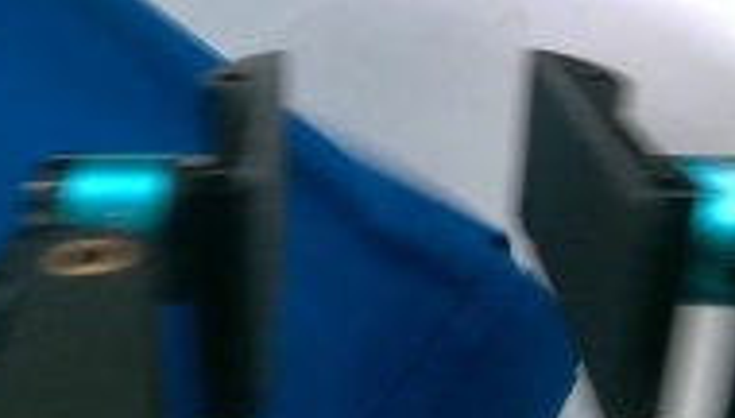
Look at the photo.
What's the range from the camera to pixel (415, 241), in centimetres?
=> approx. 16 cm
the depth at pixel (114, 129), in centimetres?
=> approx. 17 cm
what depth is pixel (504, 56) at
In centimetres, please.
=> approx. 21 cm
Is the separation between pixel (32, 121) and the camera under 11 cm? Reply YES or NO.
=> NO
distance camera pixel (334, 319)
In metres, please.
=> approx. 0.15 m
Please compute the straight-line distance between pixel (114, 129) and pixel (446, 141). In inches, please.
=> approx. 3 in
